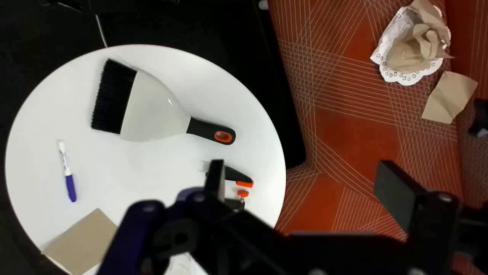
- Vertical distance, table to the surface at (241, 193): 1.7 cm
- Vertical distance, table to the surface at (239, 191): 1.7 cm
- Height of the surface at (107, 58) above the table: 0.0 cm
